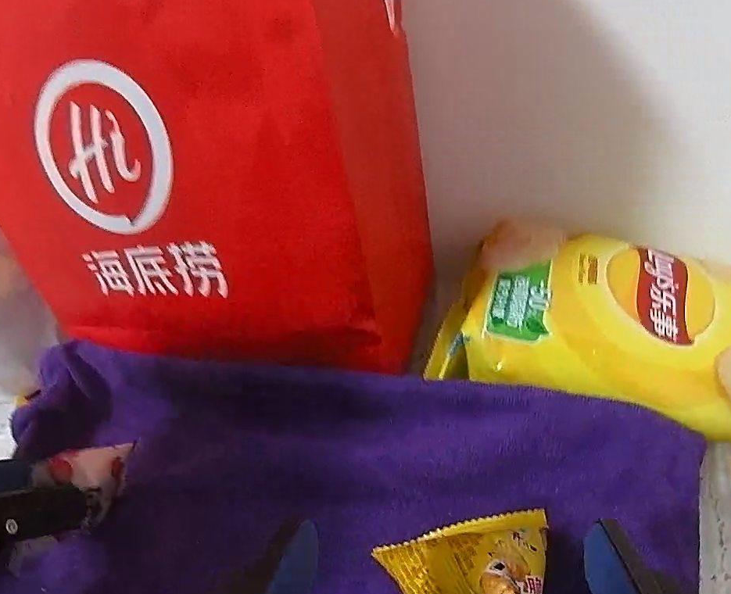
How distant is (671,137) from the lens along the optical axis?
0.689ft

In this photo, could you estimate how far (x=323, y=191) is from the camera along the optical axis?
0.529 feet

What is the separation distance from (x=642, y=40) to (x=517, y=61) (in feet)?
0.21

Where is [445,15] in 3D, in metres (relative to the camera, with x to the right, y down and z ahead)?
(0.031, -0.142, 0.208)

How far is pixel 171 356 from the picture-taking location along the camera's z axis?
0.25 meters

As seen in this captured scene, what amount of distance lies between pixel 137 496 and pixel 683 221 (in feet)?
1.11

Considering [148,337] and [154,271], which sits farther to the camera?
[148,337]

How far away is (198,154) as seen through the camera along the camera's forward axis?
165 mm

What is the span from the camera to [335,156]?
0.496 ft

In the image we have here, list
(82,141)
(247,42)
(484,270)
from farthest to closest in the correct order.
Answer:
(484,270), (82,141), (247,42)

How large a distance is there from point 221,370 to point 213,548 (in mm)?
87

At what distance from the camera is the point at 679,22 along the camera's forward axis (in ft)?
0.56

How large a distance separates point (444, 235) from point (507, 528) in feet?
0.59

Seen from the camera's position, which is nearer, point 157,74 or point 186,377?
point 157,74

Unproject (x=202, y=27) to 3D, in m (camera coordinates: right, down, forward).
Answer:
(-0.055, -0.087, 0.130)

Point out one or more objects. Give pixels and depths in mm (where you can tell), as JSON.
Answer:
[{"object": "large yellow chip bag", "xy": [622, 338], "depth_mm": 194}, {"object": "pink packet", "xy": [91, 470]}]

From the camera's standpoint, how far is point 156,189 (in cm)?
18.3

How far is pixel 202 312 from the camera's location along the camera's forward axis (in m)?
0.22
